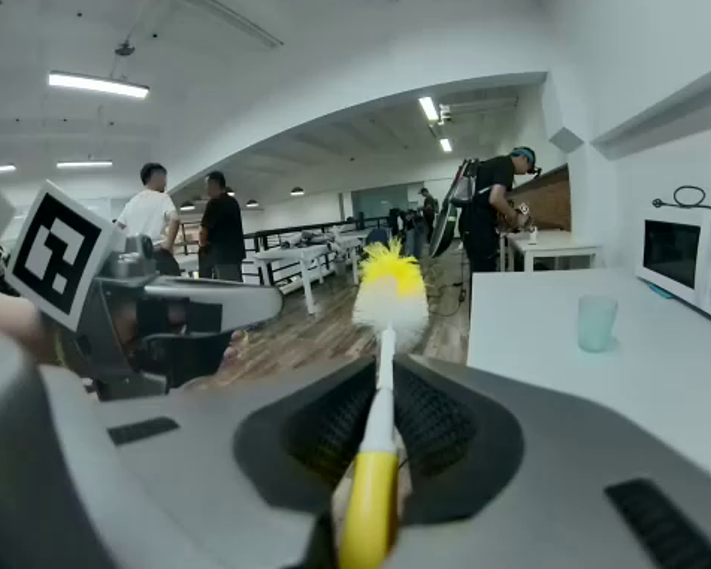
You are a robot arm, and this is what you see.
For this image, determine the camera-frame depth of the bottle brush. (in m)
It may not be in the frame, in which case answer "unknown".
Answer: Roughly 0.18 m.
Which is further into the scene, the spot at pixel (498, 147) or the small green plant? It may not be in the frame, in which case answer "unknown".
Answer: unknown
